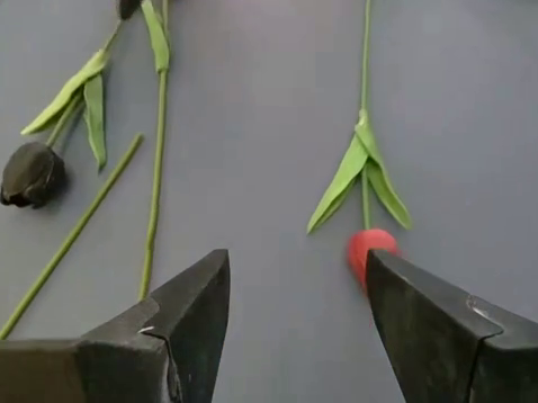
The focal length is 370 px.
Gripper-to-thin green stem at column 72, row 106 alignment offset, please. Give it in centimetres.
left: 16 / up: 3
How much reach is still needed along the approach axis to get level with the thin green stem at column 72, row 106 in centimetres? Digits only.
20
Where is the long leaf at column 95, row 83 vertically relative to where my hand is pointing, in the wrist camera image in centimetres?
up: 5
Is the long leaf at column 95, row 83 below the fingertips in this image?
no
